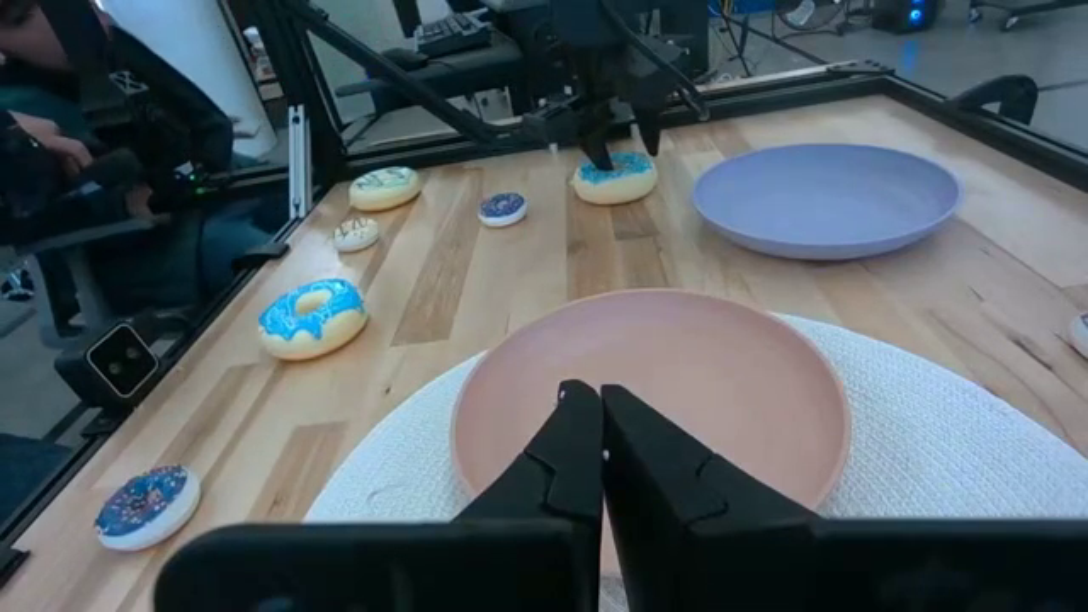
Looking at the plate at <803, 201> and the mini blue sprinkled donut at <315, 317>, the one further back is the plate.
The span of the mini blue sprinkled donut at <315, 317> from edge to edge is 7.7 cm.
